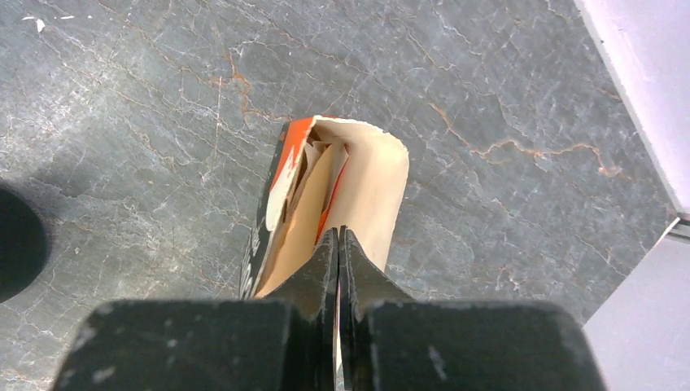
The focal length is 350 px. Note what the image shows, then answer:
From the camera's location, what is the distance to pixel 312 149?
0.177 meters

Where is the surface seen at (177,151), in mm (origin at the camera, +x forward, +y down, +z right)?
(272, -35, -128)

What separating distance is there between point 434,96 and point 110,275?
0.313m

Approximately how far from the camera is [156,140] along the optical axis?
0.266 m

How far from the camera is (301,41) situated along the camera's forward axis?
0.924 ft

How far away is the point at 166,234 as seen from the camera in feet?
0.921

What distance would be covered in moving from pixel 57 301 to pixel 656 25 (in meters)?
0.574

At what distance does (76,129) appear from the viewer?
0.251 m

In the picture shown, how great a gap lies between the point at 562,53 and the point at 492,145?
4.67 inches

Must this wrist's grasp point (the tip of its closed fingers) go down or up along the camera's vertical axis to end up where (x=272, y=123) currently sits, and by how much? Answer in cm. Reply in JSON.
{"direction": "up", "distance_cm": 7.7}

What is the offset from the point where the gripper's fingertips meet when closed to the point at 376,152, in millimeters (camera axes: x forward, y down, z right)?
(27, -39, 18)

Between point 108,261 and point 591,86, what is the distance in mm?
488

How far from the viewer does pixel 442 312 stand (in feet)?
0.111

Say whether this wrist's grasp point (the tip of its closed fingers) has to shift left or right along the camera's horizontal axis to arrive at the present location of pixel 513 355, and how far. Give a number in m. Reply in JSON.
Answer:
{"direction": "right", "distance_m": 0.017}

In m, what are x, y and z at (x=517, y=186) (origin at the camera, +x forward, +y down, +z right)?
(0.368, -0.011, 0.183)

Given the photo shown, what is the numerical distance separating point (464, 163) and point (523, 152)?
0.234 ft

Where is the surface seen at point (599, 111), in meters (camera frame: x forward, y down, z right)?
(0.380, -0.093, 0.279)

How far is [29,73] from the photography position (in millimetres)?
237

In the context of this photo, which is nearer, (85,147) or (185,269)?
(85,147)

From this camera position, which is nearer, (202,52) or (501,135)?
(202,52)

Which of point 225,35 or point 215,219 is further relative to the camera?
point 215,219

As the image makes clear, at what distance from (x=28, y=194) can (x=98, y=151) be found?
0.055m

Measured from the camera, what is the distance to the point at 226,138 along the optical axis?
0.280m

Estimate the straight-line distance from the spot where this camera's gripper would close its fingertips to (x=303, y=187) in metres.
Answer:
0.038

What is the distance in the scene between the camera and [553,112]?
0.364m
